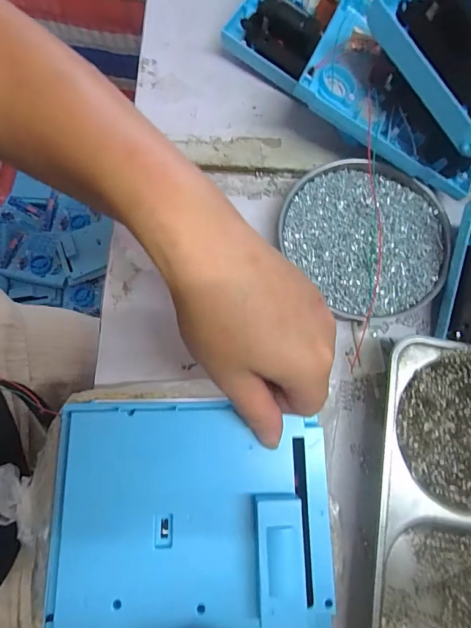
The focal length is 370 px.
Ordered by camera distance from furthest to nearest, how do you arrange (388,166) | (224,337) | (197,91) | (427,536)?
(197,91), (388,166), (427,536), (224,337)

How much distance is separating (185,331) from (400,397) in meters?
0.162

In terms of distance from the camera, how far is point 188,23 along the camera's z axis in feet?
1.204

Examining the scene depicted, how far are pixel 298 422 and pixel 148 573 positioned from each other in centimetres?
11.6

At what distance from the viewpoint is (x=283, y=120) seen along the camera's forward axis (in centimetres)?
33.7

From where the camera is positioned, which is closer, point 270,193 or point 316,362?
point 316,362

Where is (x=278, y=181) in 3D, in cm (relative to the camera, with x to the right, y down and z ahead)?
(3.8, -11.8, 33.0)

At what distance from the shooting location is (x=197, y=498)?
0.212m

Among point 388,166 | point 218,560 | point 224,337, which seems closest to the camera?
point 224,337

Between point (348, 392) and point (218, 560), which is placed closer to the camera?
point (218, 560)

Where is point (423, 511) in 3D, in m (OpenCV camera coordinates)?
(0.121, 0.127, 0.239)

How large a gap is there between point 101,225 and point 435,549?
2.759 ft

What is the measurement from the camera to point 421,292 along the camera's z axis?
0.944 feet

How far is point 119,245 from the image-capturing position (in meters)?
0.310

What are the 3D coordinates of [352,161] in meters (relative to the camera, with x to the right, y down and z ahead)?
(0.098, -0.128, 0.311)

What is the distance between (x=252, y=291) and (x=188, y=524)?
5.45 inches

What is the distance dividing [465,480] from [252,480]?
0.470 ft

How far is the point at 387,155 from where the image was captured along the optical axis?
29.2 centimetres

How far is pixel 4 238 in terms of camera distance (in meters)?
0.913

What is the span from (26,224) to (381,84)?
0.952 m

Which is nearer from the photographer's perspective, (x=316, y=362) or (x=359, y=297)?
(x=316, y=362)

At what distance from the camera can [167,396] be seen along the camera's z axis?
0.243 meters

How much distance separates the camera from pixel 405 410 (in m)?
0.250
